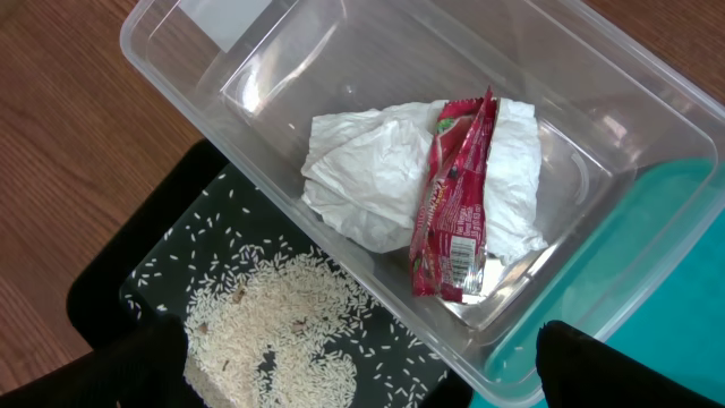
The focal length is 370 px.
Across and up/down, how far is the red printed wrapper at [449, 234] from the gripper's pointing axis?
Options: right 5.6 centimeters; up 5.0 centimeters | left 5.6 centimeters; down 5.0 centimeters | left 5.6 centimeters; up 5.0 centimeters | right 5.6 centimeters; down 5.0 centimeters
right 5.6 centimeters; down 5.0 centimeters
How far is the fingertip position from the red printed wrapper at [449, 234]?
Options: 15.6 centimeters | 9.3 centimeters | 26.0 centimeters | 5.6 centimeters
15.6 centimeters
